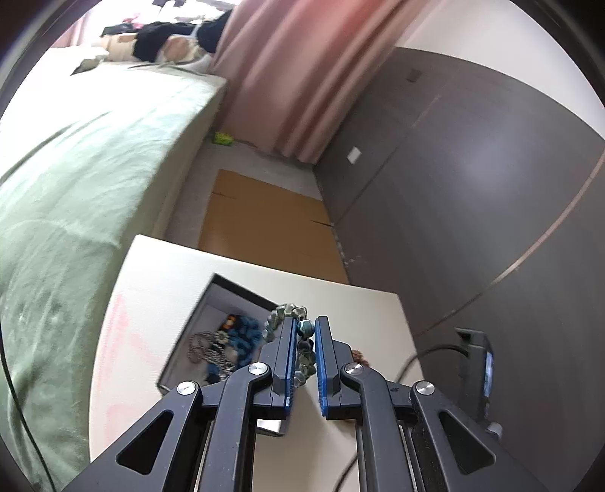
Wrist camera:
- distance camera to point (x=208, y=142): 1.282 meters
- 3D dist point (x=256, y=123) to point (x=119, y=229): 1.339 meters
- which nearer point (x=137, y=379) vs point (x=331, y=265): point (x=137, y=379)
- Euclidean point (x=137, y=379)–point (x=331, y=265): 0.984 meters
